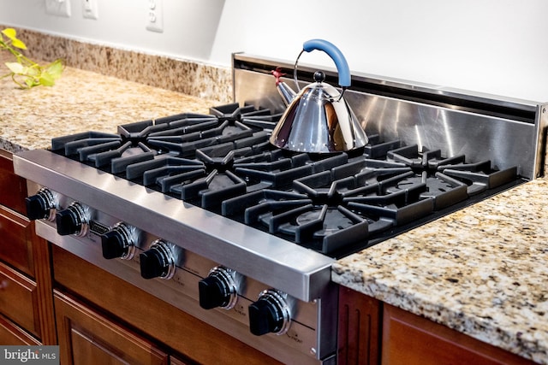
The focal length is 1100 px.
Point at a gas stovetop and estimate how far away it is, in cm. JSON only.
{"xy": [288, 179], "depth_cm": 198.7}
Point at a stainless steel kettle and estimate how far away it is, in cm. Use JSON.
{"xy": [318, 110], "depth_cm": 205.9}
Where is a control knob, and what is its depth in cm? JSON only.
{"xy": [270, 314], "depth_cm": 172.2}
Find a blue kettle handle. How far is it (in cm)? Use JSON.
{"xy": [334, 57], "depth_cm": 203.6}
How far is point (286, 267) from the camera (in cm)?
168.4
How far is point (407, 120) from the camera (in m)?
2.220
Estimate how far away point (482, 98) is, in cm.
208.1
